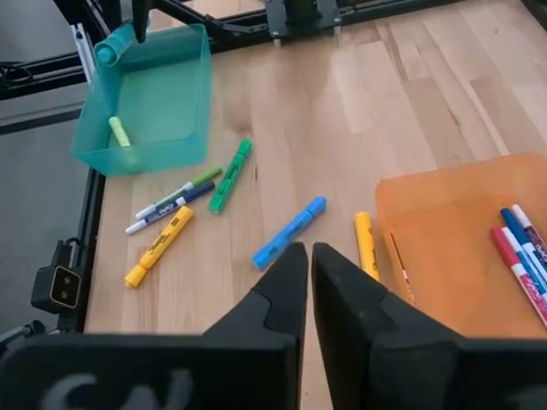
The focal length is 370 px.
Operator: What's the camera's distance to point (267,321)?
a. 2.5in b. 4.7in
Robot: a
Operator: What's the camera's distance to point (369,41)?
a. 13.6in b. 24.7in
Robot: b
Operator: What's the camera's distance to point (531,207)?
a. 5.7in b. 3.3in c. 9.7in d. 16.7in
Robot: d
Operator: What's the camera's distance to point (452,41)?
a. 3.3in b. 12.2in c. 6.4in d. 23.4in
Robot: d
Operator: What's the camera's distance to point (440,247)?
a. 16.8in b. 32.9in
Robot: a
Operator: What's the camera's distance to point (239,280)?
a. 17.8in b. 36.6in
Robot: a
